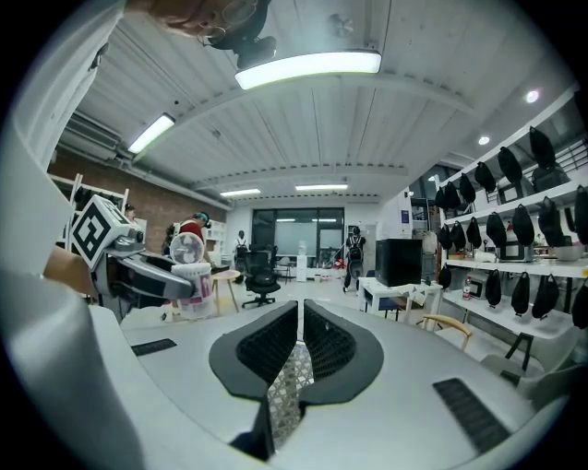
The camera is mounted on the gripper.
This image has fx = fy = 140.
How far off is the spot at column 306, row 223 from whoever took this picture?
Looks like 4.69 m.
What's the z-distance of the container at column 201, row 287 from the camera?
Approximately 0.16 m.
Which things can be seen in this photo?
There are black gripper jaws, a cube with a black-and-white marker, an office chair, tables, shelves, ceiling lights and some people.
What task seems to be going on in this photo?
A gripper is being held or moved around a workshop-like room, with its jaws not clearly holding anything.
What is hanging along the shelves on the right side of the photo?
Dark, pouch-like objects
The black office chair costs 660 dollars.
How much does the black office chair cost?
660 dollars
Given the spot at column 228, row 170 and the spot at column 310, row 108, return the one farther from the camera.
That would be the spot at column 228, row 170.
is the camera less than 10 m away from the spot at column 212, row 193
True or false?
true
